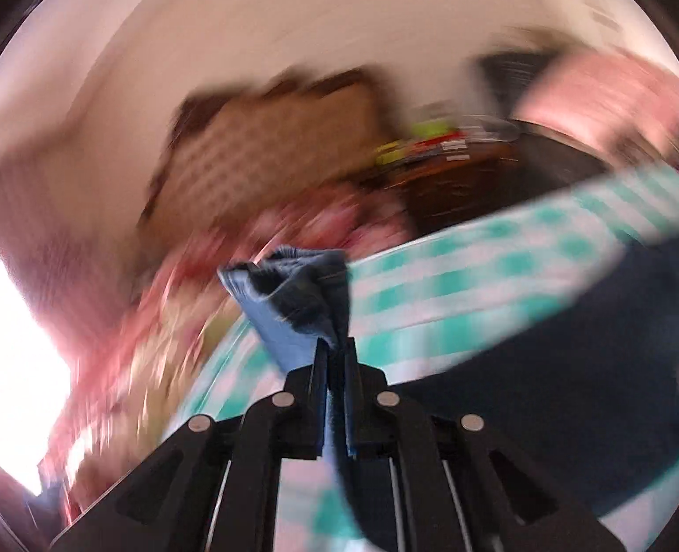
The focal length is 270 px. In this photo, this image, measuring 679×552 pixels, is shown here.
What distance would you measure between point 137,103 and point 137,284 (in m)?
1.638

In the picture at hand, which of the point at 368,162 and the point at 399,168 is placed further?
the point at 368,162

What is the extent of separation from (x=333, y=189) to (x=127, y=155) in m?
1.801

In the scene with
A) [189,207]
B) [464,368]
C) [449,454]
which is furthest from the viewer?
[189,207]

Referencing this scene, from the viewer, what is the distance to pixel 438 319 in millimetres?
349

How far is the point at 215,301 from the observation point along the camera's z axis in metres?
0.806

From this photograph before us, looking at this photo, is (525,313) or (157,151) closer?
(525,313)

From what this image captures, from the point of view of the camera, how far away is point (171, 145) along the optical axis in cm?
142.9

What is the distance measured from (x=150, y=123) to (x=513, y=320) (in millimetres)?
2278

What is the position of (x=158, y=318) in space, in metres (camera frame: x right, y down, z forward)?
(-0.770, 0.180, 0.960)

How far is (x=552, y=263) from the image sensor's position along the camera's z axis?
0.305m

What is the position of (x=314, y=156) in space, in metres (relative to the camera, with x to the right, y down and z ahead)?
(-0.134, -0.654, 1.382)

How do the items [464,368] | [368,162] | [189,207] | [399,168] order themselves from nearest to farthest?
[464,368] → [399,168] → [368,162] → [189,207]

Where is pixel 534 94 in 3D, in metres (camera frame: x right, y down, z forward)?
(0.742, -0.694, 0.654)

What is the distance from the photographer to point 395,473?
0.055 m

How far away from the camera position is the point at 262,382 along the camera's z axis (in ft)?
1.327

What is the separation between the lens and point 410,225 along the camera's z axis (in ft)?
3.709

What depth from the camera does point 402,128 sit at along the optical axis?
1.287 metres

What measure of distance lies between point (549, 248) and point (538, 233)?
5.1 cm

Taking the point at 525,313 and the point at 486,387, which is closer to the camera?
the point at 486,387

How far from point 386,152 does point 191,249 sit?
120.5 cm

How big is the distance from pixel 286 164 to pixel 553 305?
1469mm

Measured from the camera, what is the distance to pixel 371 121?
1.222 meters
